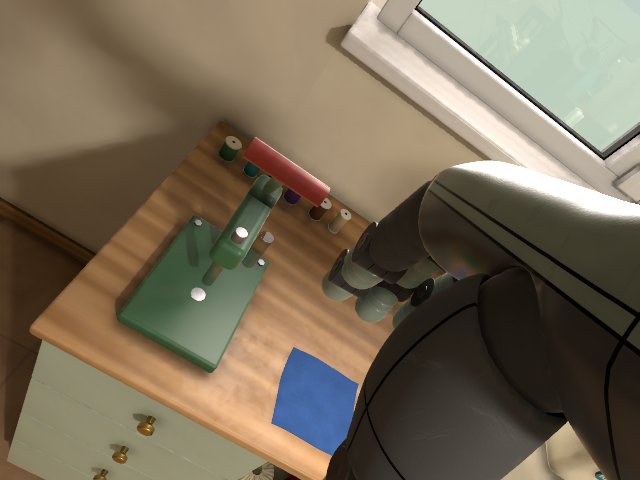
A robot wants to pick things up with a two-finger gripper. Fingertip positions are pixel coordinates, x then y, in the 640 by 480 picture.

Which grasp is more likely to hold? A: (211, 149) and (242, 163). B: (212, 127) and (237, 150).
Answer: A

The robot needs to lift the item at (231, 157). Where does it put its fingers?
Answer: [[215, 145], [239, 159]]

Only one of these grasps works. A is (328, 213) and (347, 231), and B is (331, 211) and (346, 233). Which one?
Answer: A

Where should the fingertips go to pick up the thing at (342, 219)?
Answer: [[330, 215], [346, 229]]

